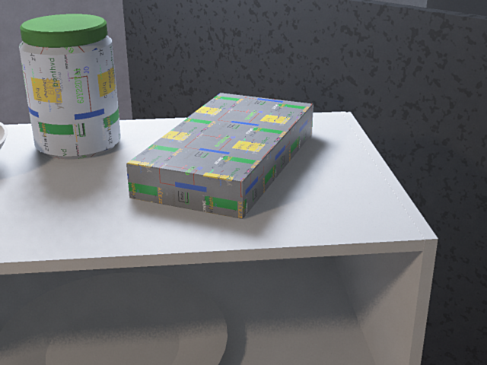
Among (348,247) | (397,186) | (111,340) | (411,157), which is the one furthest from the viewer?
(411,157)

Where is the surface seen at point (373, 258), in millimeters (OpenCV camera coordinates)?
(130, 77, 670)

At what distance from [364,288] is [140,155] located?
0.288m

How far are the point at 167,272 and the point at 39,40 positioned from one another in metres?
0.342

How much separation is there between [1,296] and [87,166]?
0.815ft

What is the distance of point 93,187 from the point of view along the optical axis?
23.83 inches

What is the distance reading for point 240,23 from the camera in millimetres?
1089

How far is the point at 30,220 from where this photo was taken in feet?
1.804

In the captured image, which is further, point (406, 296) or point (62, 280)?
point (62, 280)

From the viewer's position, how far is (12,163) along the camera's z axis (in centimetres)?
65.4

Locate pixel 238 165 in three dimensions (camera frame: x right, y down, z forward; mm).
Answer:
(-4, -14, 563)

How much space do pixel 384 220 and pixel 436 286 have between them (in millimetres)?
504

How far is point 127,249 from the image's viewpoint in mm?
509

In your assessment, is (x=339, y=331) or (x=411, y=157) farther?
(x=411, y=157)

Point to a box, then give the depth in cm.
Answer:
[221,155], 58.2 cm

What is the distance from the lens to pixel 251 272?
83.3 centimetres

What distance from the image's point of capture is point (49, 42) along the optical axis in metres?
0.609

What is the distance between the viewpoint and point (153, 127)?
0.740m
